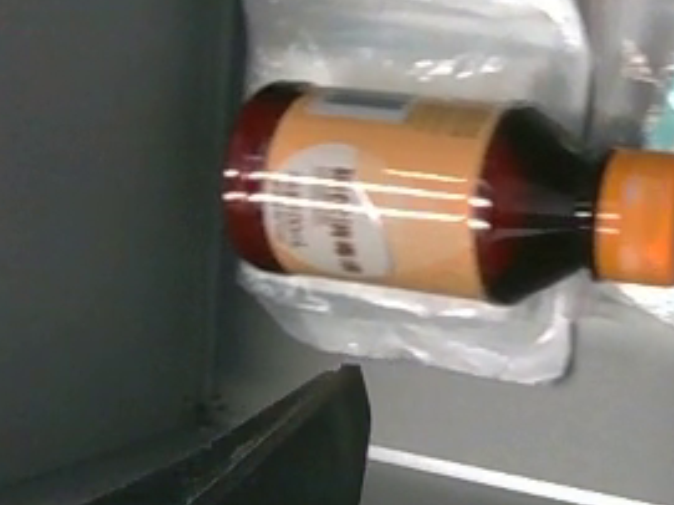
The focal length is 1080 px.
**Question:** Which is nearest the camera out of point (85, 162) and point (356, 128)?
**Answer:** point (356, 128)

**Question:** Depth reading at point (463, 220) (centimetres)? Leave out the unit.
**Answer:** 21.9

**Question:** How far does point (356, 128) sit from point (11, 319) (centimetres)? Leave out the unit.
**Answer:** 8.9

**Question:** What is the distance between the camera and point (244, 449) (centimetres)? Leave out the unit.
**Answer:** 11.7

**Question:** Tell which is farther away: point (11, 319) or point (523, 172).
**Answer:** point (11, 319)

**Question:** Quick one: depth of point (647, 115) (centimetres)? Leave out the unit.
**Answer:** 24.7

